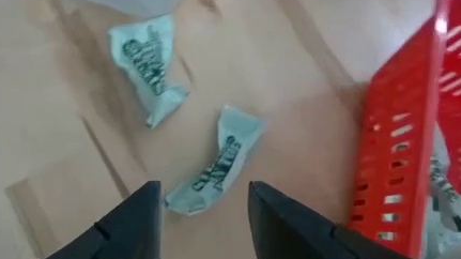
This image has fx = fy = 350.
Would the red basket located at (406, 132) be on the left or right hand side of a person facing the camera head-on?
Left.

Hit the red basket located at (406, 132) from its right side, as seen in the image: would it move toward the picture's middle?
Yes.

